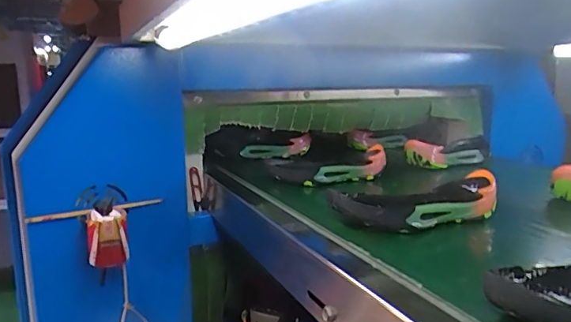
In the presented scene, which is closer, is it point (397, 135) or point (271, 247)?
point (271, 247)

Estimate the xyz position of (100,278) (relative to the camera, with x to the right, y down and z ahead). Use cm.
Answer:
(-35.2, 22.5, 90.0)

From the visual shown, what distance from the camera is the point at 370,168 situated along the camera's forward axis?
0.895m

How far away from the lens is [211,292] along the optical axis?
103.7 centimetres

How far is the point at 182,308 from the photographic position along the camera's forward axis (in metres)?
0.977

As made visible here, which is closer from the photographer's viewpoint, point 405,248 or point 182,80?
point 405,248

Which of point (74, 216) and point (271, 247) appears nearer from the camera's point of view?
point (271, 247)

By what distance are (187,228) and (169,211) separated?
0.053 metres

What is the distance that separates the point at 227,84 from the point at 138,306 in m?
0.488

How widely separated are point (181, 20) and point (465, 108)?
0.740m

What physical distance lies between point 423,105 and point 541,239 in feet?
1.856

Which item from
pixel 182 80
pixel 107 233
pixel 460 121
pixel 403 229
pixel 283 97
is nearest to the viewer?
pixel 403 229

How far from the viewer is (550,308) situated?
32.7 centimetres

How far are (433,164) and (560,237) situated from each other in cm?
40.6

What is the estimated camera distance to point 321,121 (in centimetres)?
106.4

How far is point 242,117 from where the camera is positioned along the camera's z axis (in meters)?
0.994

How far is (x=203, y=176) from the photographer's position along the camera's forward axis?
0.957 meters

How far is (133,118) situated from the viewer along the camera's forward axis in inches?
38.77

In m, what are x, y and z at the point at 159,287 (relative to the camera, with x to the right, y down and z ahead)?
(-0.262, 0.262, 0.979)

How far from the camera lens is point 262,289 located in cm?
101.9

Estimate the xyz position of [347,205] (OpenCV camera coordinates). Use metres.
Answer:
(0.078, 0.056, 0.597)

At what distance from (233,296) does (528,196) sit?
636mm

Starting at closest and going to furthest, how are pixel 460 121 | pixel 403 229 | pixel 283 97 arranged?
pixel 403 229, pixel 283 97, pixel 460 121
